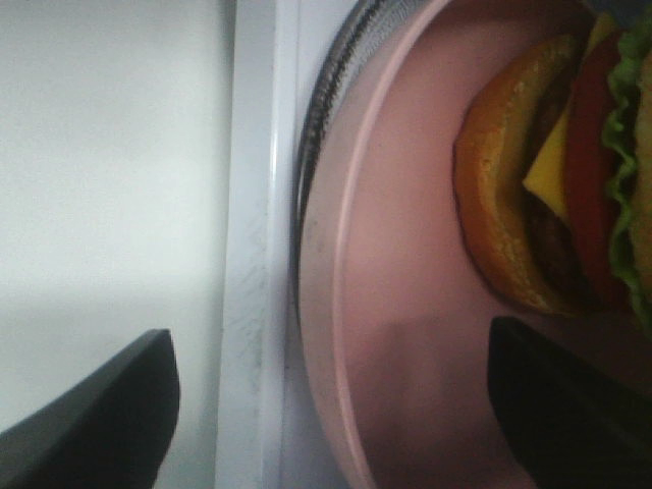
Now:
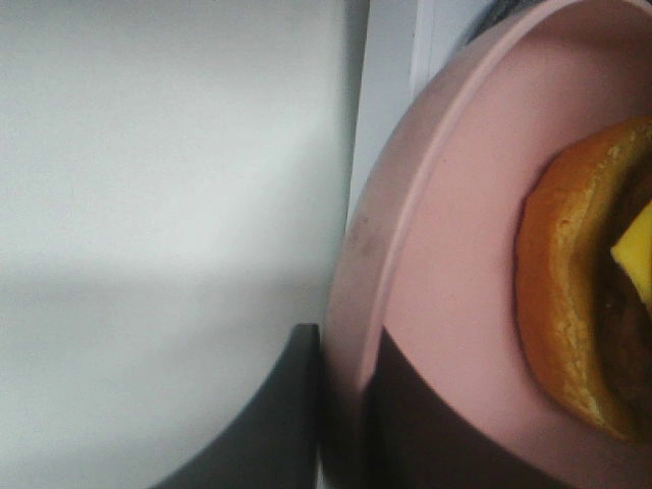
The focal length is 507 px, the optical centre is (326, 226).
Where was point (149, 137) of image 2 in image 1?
out of view
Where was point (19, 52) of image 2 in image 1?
out of view
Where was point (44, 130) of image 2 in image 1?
out of view
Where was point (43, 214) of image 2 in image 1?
out of view
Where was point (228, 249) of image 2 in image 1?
[106, 282]
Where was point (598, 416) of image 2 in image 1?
moved
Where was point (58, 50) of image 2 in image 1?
out of view
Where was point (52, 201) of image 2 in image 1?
out of view
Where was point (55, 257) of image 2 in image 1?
out of view
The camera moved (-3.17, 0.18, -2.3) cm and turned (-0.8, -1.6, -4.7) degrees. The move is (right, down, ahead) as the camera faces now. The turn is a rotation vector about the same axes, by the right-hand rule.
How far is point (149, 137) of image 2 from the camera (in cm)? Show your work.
In image 1: out of view, so can't triangulate
Depth ≈ 17.5 cm
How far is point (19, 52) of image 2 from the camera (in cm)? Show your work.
In image 1: out of view, so can't triangulate
Depth ≈ 15.2 cm
